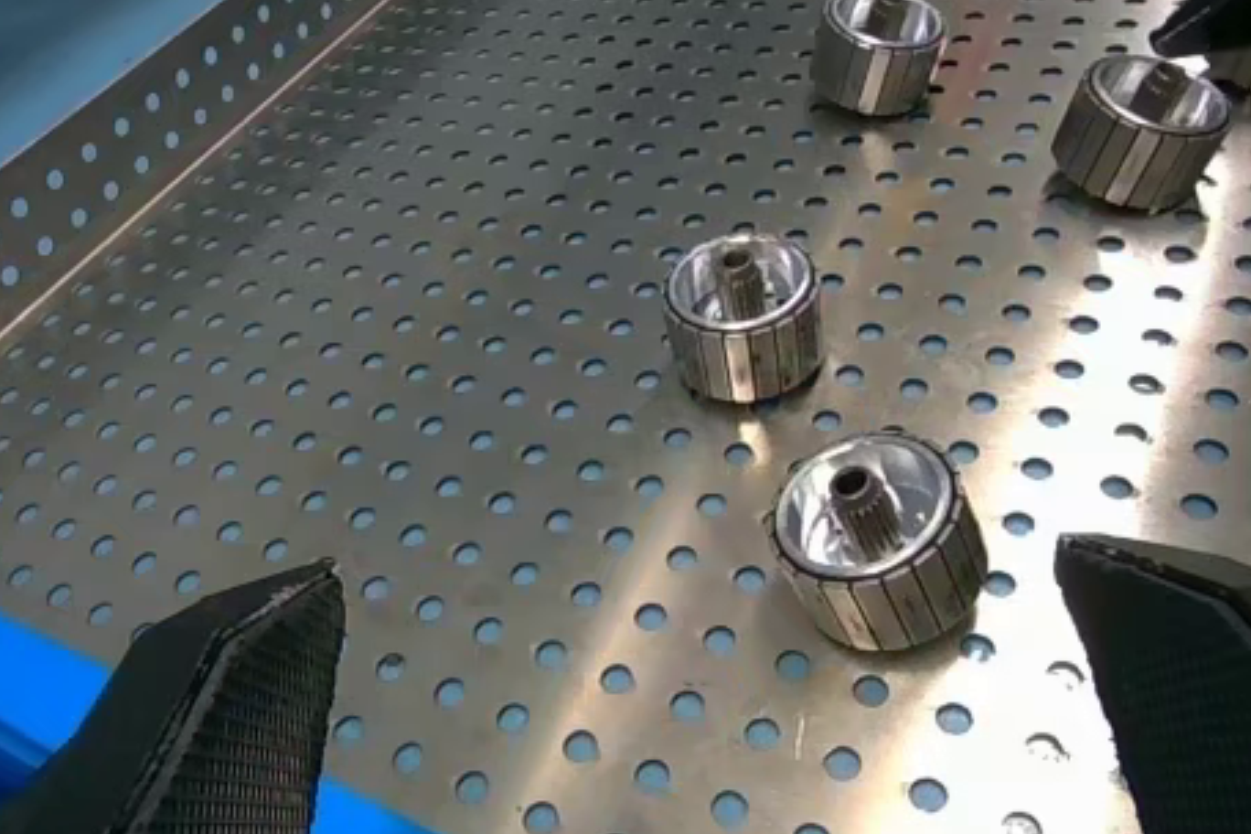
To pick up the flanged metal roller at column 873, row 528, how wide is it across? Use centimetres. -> Something like 3.5 cm.
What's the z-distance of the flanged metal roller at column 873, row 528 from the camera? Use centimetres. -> The camera is 19.8 cm from the flanged metal roller at column 873, row 528.
